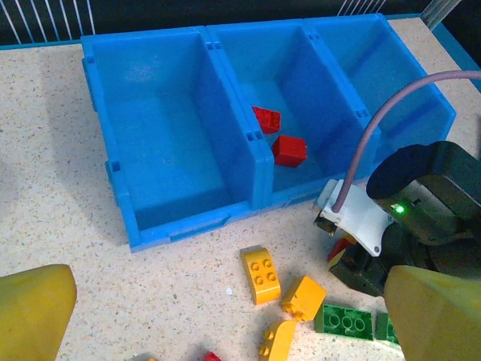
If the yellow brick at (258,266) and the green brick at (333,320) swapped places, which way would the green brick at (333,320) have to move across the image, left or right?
left

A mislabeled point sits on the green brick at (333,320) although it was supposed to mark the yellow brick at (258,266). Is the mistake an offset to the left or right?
right

